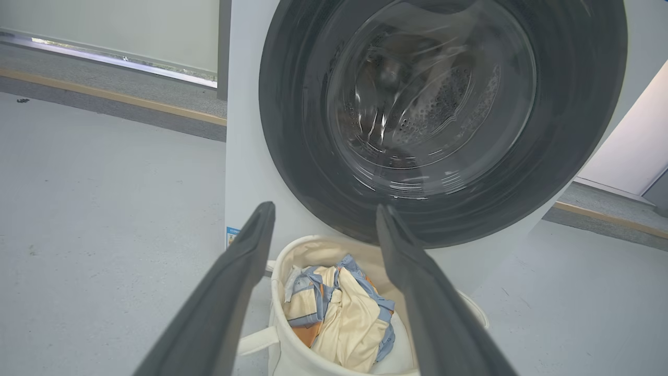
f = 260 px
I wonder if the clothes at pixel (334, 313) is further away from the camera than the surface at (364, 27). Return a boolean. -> true
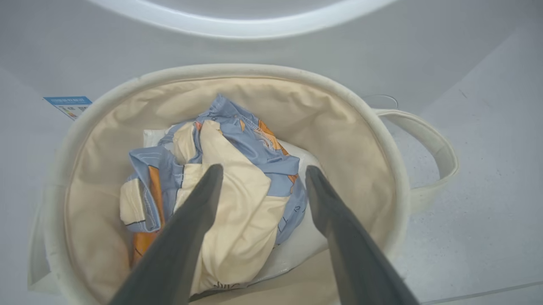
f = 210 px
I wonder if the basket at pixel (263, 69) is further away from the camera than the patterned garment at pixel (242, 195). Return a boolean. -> true
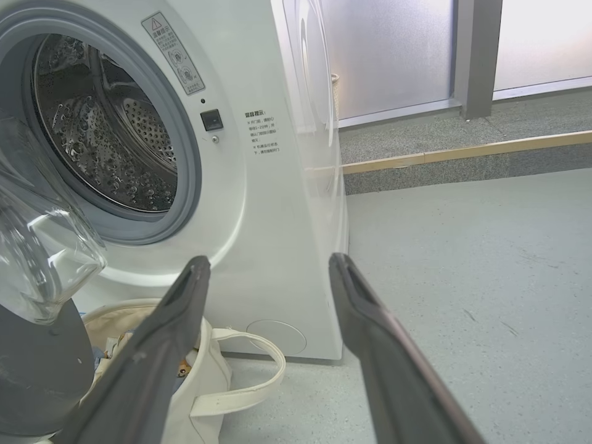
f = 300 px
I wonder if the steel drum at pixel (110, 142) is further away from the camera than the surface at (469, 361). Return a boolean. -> true
